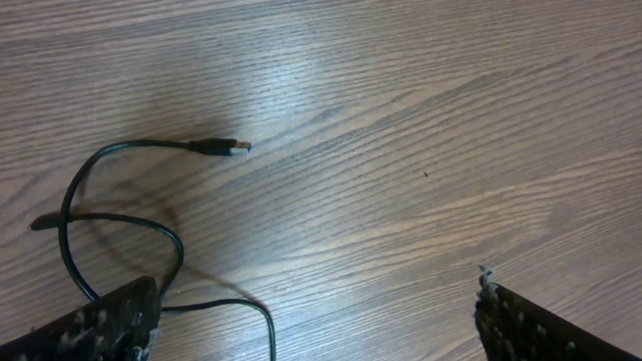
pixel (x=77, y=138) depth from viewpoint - 241 millimetres
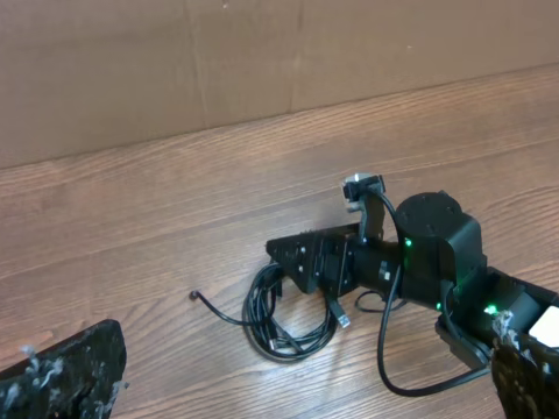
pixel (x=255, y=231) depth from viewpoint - 576 millimetres
